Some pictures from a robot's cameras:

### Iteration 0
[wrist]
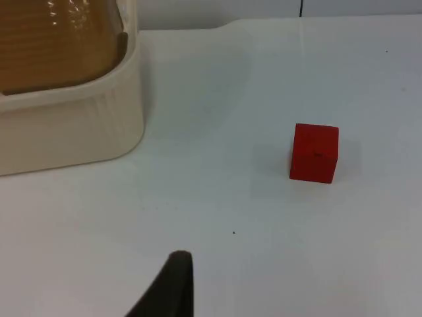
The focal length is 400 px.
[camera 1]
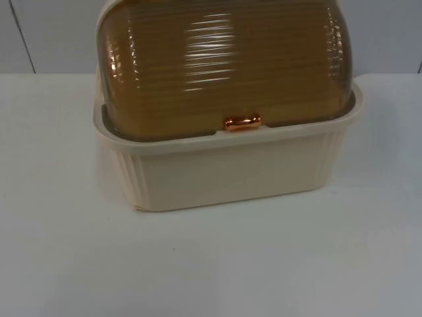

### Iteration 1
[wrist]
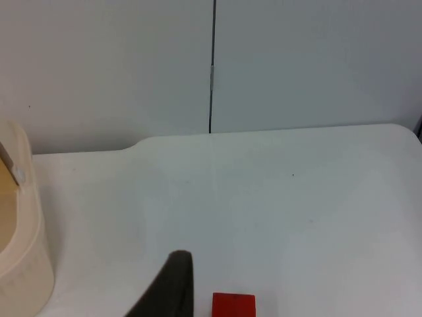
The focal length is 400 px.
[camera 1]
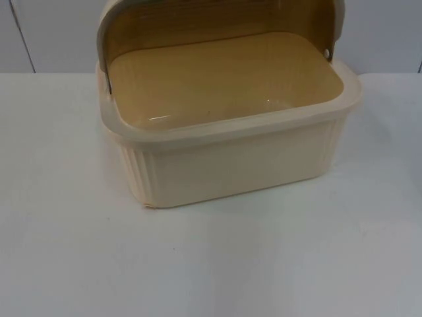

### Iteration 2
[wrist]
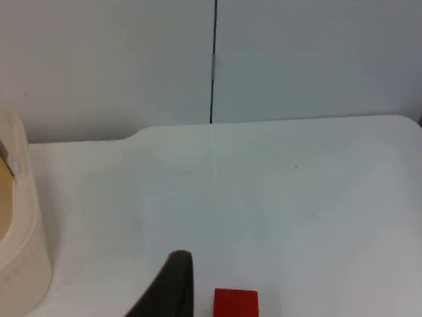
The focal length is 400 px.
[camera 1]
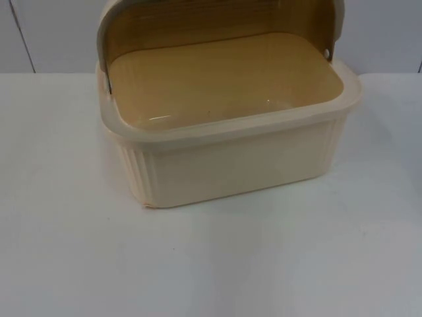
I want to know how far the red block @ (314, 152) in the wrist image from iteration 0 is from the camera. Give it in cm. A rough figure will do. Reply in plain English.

Its depth is about 44 cm.

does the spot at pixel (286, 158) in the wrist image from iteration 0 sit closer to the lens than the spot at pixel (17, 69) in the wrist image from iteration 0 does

No.

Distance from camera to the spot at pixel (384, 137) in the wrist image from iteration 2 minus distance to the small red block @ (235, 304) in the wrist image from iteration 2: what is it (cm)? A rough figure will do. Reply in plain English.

25 cm behind.

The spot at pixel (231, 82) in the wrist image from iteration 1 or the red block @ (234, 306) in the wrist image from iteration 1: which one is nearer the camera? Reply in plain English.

The red block @ (234, 306) in the wrist image from iteration 1 is the nearer one.

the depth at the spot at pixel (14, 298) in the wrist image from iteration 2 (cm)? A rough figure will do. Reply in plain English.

It's about 42 cm away.

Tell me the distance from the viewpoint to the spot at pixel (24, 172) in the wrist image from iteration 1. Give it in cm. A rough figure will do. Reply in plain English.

46 cm.

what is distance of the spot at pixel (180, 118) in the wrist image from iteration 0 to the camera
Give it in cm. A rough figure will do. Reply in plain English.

Somewhere near 56 cm.

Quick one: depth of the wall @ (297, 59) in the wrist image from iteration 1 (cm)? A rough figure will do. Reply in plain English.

Roughly 61 cm.

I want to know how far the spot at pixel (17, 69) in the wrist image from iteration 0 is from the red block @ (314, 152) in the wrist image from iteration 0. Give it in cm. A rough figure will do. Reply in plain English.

roughly 32 cm

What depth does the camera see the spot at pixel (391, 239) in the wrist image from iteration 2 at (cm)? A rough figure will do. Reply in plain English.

Looks like 56 cm.

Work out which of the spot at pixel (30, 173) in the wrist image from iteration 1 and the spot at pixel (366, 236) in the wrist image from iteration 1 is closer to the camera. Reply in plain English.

It looks like the spot at pixel (30, 173) in the wrist image from iteration 1 is nearer.

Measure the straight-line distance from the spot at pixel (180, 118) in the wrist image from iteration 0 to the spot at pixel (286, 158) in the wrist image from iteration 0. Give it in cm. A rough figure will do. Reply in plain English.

approx 16 cm

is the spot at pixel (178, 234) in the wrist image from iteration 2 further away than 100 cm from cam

No.

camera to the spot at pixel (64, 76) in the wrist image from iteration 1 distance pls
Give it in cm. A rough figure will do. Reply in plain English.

About 58 cm.

